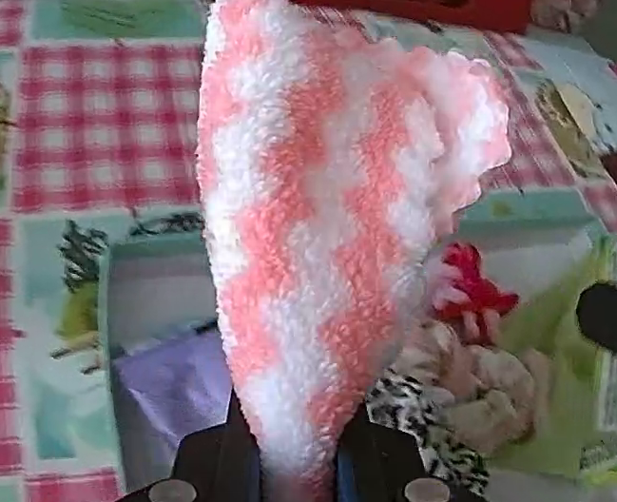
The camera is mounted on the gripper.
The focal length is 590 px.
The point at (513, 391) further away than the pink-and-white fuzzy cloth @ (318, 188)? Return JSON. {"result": true}
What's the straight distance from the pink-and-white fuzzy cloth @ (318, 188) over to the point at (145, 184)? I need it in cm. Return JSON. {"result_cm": 20.1}
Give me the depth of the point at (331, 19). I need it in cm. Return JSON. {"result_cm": 39.9}
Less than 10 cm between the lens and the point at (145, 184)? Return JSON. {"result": false}
